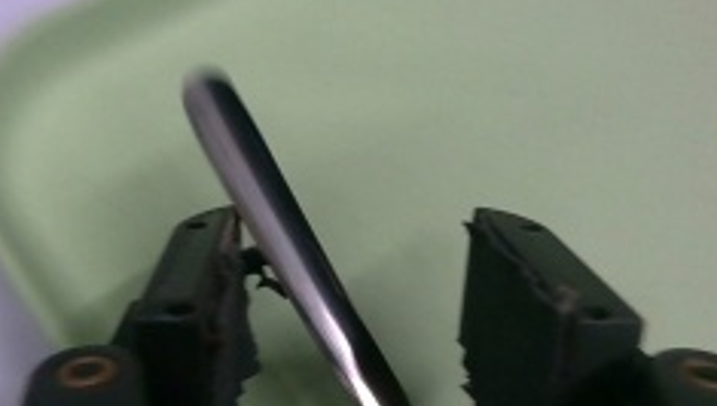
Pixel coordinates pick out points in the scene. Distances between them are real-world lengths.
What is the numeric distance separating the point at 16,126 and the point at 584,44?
5.23 inches

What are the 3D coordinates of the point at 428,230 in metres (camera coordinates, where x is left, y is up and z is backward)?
(-0.014, -0.006, -0.138)

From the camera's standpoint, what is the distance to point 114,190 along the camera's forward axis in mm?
130

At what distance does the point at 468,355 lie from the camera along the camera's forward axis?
0.101 meters

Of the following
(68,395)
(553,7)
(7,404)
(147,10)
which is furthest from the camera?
(553,7)

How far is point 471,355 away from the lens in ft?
0.328

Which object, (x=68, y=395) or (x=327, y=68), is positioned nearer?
(x=68, y=395)

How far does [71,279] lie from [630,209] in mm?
117

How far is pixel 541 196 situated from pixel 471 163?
0.054 ft

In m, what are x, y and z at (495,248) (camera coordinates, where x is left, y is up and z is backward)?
(-0.018, -0.006, -0.092)

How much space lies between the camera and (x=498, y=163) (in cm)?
14.8

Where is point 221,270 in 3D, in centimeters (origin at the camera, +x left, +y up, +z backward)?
(1.8, -0.9, -8.5)

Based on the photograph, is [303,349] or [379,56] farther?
[379,56]

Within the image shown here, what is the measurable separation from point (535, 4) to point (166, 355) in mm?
139

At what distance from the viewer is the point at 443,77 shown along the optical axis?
15.7 centimetres

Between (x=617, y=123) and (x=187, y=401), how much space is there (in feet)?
0.406

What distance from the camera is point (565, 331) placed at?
76mm

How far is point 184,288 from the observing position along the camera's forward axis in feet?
0.252

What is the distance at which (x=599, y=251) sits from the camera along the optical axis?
142 millimetres

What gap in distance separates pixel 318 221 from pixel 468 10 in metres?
0.071

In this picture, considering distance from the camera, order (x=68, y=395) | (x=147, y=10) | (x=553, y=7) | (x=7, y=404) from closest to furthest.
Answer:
(x=68, y=395)
(x=7, y=404)
(x=147, y=10)
(x=553, y=7)

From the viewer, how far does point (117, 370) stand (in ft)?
0.219

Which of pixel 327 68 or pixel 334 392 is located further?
pixel 327 68
